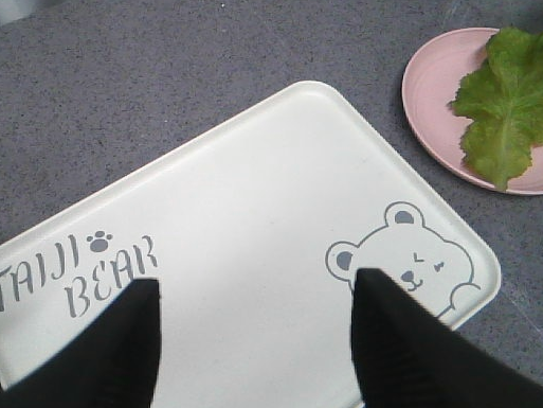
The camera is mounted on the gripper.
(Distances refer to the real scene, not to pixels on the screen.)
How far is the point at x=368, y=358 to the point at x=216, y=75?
~0.458 m

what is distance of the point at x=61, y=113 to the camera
~0.502 m

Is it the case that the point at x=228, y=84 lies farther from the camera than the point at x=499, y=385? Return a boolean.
True

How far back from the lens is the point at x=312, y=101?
~0.509 m

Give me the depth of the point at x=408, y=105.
~0.498 m

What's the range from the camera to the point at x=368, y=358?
~0.111 m

